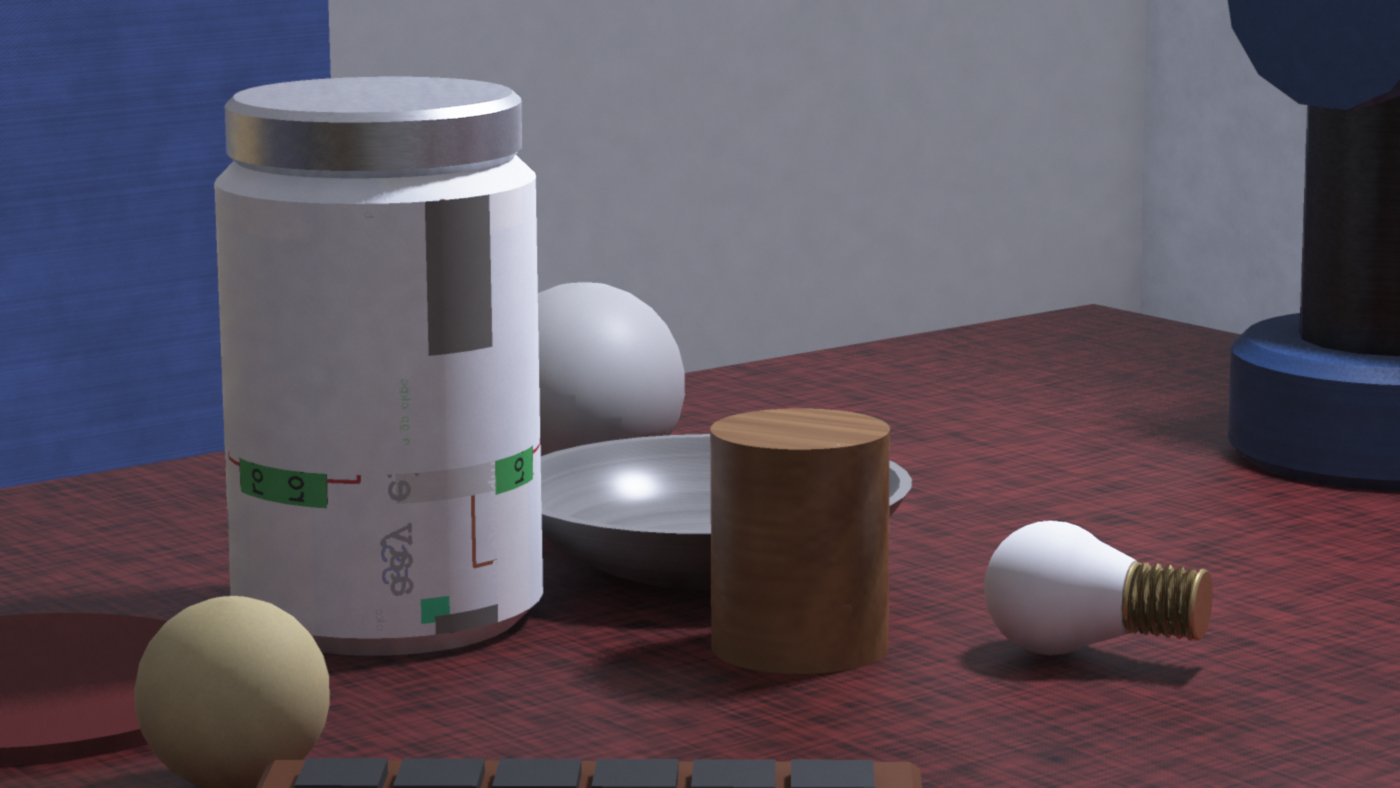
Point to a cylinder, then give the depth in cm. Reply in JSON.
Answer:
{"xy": [800, 540], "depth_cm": 74.7}

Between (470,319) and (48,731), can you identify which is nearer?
(48,731)

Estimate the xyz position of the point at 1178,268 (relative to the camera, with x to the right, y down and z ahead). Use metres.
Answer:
(0.725, -0.190, 4.989)

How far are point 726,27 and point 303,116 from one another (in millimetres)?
3844

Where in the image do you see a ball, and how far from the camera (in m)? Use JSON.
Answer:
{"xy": [231, 691], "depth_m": 0.657}

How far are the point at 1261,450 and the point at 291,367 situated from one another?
31.1 centimetres

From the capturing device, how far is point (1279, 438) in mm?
927

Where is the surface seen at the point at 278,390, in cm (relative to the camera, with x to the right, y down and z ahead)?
(-9.7, -0.1, 75.6)

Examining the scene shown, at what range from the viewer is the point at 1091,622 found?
752 millimetres

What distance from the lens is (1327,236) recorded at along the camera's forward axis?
36.52 inches

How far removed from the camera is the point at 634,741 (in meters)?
0.71

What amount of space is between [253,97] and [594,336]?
16.2 cm

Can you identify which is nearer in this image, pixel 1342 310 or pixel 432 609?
pixel 432 609

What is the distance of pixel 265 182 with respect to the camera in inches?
29.57

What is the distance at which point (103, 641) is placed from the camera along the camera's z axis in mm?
769

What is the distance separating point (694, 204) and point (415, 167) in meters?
3.84

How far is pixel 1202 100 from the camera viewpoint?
489.7 centimetres

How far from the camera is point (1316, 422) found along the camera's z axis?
36.09 inches

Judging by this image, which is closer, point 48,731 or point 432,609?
point 48,731
